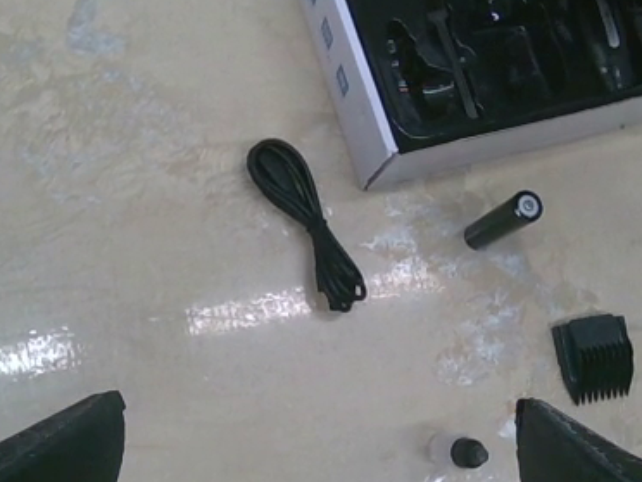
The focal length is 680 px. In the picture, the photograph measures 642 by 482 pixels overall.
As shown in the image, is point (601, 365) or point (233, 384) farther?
point (601, 365)

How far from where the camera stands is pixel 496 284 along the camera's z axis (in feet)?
1.379

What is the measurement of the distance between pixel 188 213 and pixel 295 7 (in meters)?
0.151

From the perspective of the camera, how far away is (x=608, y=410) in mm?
416

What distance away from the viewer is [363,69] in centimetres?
36.7

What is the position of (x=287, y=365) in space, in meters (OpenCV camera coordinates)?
(-0.019, 0.071, 0.382)

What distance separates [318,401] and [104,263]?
14.2cm

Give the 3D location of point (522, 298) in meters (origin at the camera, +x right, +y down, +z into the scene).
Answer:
(0.128, 0.036, 0.422)

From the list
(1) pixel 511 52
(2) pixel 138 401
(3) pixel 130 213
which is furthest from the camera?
(1) pixel 511 52

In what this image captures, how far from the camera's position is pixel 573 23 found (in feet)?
1.374

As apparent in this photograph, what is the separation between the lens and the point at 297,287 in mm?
394

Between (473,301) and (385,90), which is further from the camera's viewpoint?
(473,301)

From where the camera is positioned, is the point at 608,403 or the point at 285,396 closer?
the point at 285,396

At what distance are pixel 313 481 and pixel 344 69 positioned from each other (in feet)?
0.764

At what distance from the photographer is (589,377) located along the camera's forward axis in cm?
40.8

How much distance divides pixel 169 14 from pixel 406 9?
14.1cm

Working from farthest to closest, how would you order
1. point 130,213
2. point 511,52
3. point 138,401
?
point 511,52, point 130,213, point 138,401

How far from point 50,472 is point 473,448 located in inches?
10.98

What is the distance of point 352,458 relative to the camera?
1.236 ft

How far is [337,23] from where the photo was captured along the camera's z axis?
38.0cm

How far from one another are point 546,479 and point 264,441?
0.882 feet

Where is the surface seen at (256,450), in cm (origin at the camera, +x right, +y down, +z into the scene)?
(-3.6, 11.6, 36.7)

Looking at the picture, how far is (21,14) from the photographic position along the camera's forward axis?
0.399m
